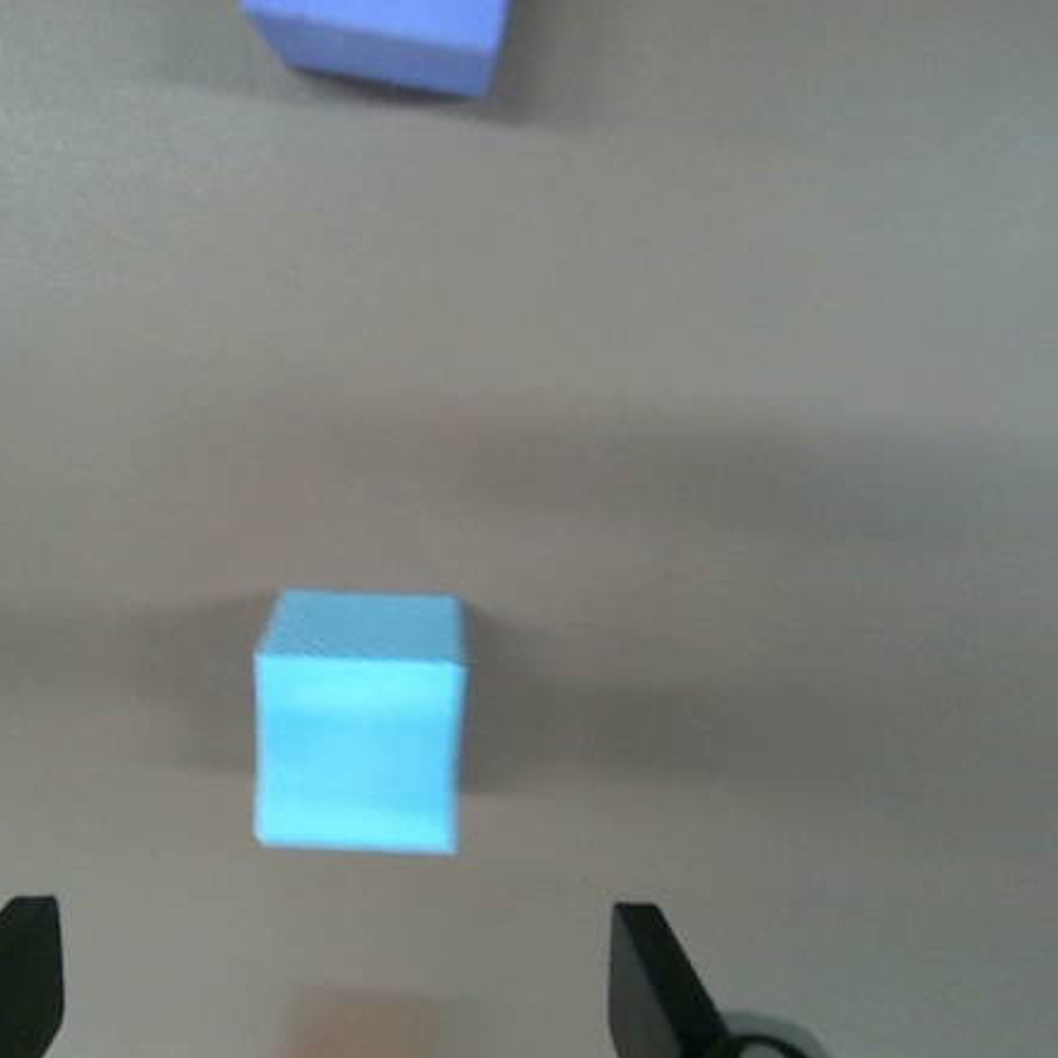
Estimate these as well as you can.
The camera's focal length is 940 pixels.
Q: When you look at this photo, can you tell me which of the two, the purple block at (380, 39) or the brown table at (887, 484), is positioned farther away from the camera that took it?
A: the brown table
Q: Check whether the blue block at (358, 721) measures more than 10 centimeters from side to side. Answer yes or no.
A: no
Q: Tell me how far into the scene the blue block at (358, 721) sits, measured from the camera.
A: 26.7 centimeters
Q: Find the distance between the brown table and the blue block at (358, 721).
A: 19.2 centimeters
